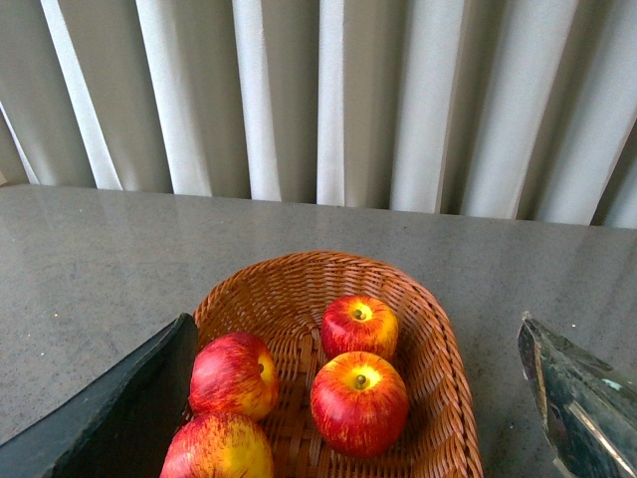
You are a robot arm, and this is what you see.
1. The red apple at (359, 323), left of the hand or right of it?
right
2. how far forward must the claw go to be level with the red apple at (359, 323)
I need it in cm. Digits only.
17.9
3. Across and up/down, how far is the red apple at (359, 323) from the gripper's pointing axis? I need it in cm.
2.7 right, 15.5 down
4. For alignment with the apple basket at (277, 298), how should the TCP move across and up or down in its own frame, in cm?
5.3 left, 19.9 down
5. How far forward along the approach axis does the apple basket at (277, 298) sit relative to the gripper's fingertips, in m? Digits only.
0.271
